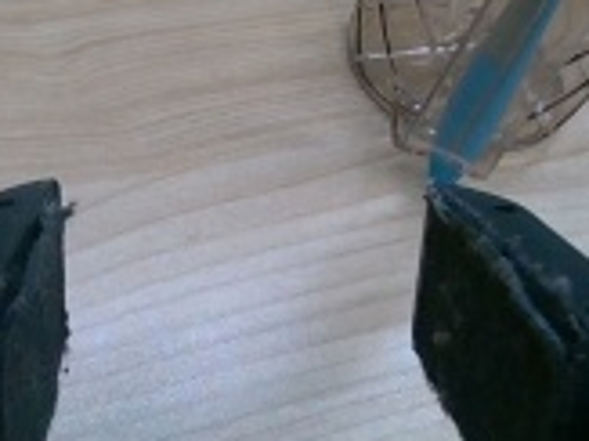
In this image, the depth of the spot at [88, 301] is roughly 17.1 centimetres.
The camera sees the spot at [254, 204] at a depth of 20.0 centimetres.
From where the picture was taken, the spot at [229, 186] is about 20.2 centimetres away.
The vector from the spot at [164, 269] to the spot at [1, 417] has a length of 10.9 centimetres.
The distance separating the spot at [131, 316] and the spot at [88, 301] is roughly 1.0 centimetres.
